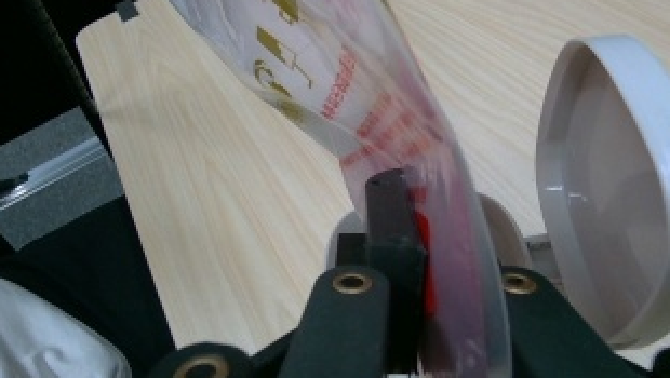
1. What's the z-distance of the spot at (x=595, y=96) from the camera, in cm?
~12.0 cm
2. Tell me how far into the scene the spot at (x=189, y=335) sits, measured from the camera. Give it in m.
~0.296 m
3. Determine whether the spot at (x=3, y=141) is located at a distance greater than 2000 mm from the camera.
nope
